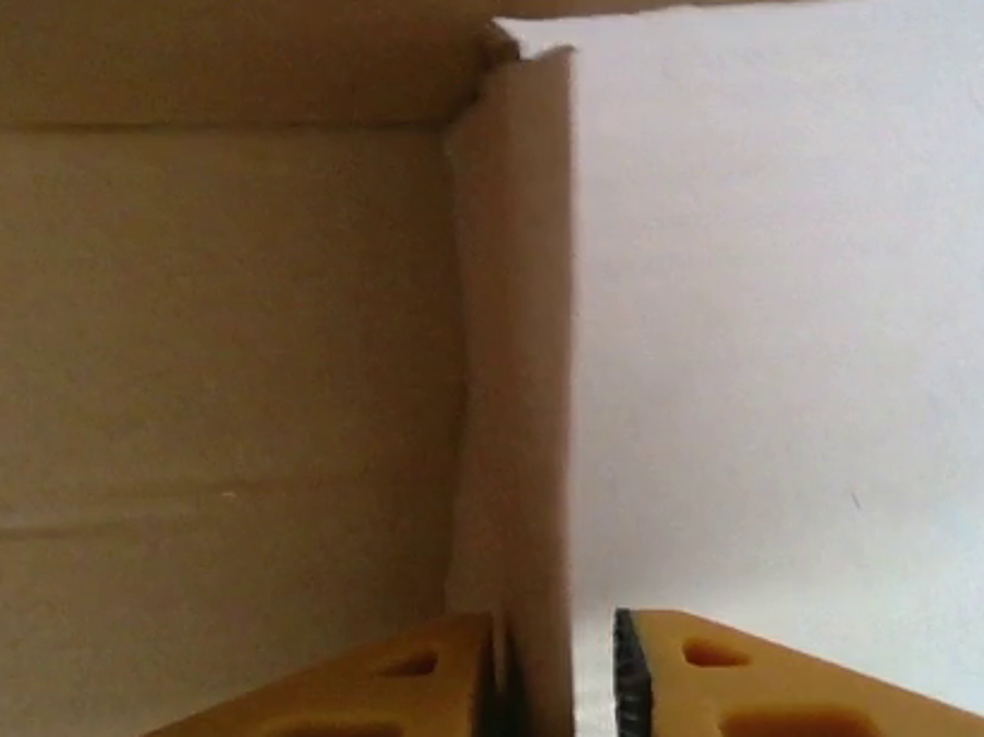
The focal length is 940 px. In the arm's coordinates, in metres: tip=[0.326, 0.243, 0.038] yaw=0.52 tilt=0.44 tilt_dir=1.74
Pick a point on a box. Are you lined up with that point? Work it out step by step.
Box: pixel (156, 230)
Going straight down, the gripper lands at: (577, 662)
Offset right in the image ~ -0.043 m
Offset up in the image ~ 0.044 m
Image right, in the arm's axes = (cos(yaw), sin(yaw)) = (cos(0.52), sin(0.52)) = (0.868, 0.497)
Image up, in the arm's axes = (-sin(yaw), cos(yaw)) = (-0.497, 0.868)
Move = offset right * image right + offset up * image up = -0.043 * (0.868, 0.497) + 0.044 * (-0.497, 0.868) = (-0.059, 0.017) m
New position = tip + move = (0.326, 0.243) + (-0.059, 0.017) = (0.267, 0.260) m
Length of the move = sqrt((-0.059)**2 + 0.017**2) = 0.061 m
Lined up (within 0.02 m)? 0.061 >= 0.02, so no
